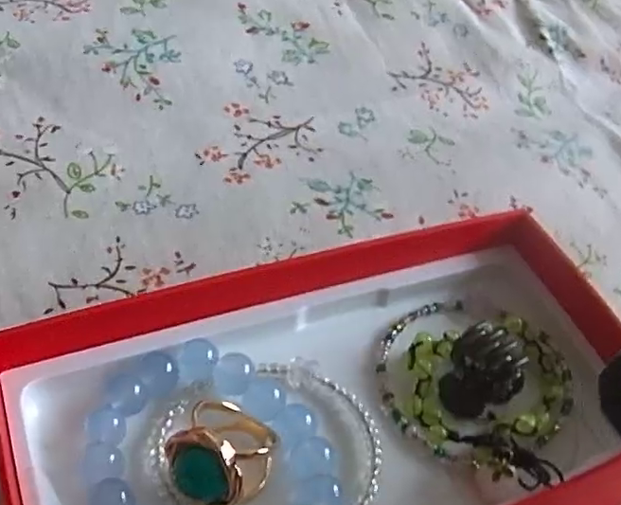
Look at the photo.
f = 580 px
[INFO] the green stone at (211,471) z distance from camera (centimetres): 15.6
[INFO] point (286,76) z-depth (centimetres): 35.2
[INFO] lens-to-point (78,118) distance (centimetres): 30.9
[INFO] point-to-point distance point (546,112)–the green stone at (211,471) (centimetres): 29.7
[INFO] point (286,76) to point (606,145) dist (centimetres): 17.6
